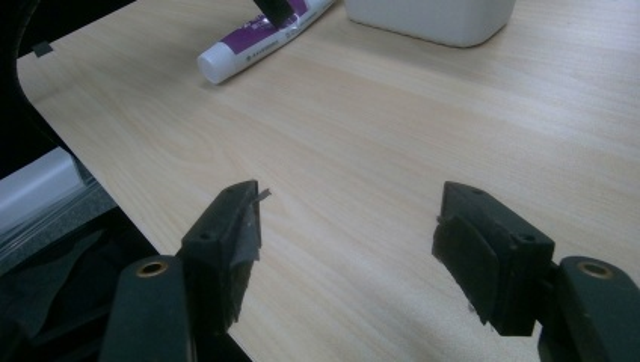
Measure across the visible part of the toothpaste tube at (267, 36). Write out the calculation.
Physical span ≈ 3.2 cm
Edge pixels: (256, 18), (275, 49)
Span in the image = √((275 − 256)² + (49 − 18)²) = 36 px
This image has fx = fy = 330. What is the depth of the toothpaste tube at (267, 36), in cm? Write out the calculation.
Distance = focal length × physical span / span in the image = 330 × 3.2 / 36 = 29.3 cm
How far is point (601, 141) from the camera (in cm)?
18.2
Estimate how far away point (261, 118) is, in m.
0.251
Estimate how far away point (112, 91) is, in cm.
32.5
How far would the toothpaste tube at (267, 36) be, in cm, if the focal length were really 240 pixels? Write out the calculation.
Distance = focal length × physical span / span in the image = 240 × 3.2 / 36 = 21.3 cm
